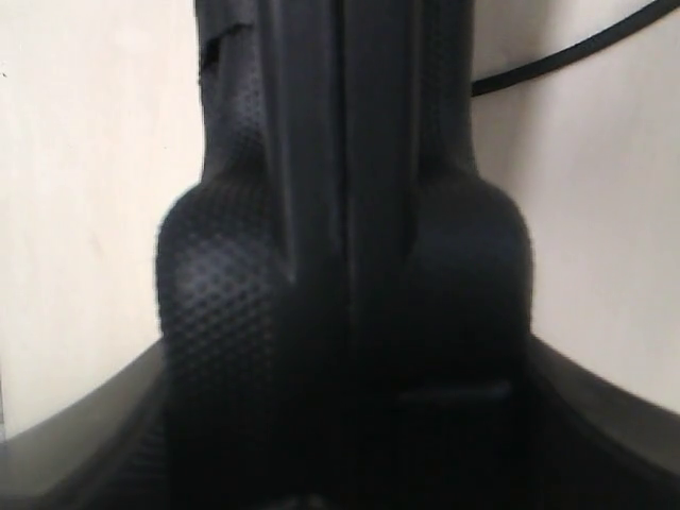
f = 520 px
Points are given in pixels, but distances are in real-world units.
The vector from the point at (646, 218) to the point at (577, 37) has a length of 85 millimeters.
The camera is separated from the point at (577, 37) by 229 millimeters.
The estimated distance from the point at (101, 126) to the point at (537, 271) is 288 millimeters.
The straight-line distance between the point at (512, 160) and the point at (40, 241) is 348 millimeters.
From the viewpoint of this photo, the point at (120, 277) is 380 millimeters away.
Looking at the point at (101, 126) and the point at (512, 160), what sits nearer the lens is the point at (512, 160).
